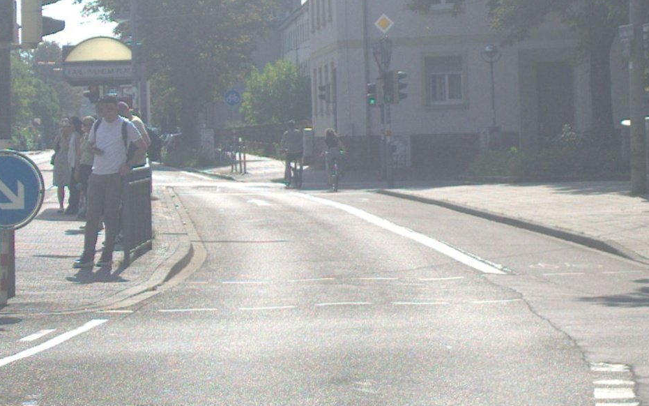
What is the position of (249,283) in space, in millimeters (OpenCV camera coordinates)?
(-735, 783, 23456)

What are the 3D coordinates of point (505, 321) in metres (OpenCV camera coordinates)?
(1.40, 0.91, 18.53)

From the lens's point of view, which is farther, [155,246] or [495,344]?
[155,246]

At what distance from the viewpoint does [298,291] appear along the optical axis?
22.3 m

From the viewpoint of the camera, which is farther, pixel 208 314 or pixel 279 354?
pixel 208 314

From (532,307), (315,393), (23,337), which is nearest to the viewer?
(315,393)

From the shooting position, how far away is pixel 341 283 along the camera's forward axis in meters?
23.3

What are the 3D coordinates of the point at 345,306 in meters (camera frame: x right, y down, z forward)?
(0.18, 0.86, 20.10)

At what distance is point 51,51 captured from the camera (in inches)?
808

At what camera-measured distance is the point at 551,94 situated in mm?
74785

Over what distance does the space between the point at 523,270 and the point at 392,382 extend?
11783mm

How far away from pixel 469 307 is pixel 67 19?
14.0ft

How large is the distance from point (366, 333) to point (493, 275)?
738 cm

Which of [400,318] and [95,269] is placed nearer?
[400,318]

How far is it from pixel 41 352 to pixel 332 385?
309 centimetres

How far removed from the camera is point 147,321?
18.8 m

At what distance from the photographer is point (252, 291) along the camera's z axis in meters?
22.1

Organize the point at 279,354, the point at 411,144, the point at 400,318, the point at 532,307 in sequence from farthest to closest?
the point at 411,144, the point at 532,307, the point at 400,318, the point at 279,354

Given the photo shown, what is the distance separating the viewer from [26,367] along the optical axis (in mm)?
15115

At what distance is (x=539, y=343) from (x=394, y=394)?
135 inches

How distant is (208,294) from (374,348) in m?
5.74

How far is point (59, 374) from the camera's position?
1460 centimetres

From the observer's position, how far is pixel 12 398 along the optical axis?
1329 cm
